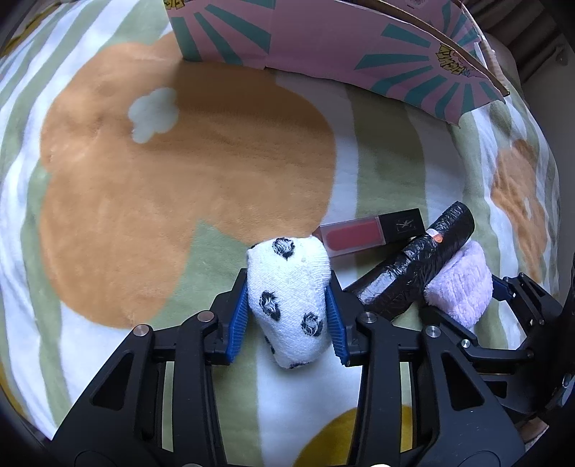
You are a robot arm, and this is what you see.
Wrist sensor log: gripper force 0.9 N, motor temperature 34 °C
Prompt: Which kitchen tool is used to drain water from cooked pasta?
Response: A colander

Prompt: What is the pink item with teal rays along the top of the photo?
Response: A box

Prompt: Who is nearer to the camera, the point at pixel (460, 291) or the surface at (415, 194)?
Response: point at pixel (460, 291)

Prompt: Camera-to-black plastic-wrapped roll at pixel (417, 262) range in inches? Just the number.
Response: 5.0

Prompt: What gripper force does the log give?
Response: The gripper force is 0.9 N.

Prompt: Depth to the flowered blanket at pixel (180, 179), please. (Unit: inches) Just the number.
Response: 4.9

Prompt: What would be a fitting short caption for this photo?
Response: Robot gripper reaching for a bundle on patterned fabric

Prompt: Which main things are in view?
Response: Pink and teal box, white bundles, black roll, small dark case, patterned fabric, black grippers

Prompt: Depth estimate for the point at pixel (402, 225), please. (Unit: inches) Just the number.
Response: 5.4

